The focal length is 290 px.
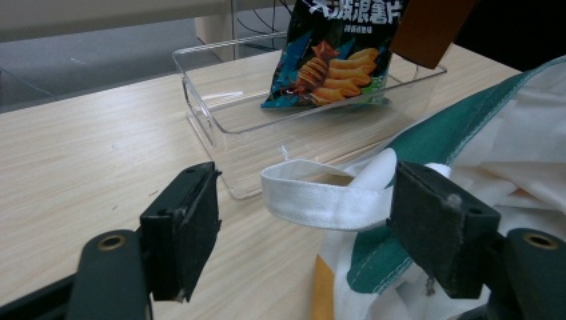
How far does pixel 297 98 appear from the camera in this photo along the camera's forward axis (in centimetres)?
33.6

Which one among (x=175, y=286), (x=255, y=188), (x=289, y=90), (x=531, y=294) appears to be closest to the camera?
(x=531, y=294)

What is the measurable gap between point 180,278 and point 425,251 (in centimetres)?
6.4

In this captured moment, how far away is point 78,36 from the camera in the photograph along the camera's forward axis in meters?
1.915

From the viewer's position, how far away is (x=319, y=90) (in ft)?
1.070

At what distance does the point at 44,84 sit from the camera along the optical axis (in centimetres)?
148.9

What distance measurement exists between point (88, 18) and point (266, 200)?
1430mm

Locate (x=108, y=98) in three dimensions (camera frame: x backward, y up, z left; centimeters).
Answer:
(-36.5, 7.9, 22.0)

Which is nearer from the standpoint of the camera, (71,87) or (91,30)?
(91,30)

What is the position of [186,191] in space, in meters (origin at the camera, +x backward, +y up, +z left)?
(-0.078, -0.008, 0.026)

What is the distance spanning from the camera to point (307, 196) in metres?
0.157

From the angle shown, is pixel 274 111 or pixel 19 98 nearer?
pixel 274 111

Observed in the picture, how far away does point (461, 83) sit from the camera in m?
0.455

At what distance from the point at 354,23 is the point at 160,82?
0.880 ft

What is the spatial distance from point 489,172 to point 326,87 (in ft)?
0.579

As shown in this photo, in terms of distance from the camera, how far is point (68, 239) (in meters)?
0.226

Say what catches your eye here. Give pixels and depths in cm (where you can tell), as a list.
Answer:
- clear plastic bin [220,114]
- blue chip bag [338,56]: 30.0 cm

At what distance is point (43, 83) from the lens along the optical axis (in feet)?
4.902
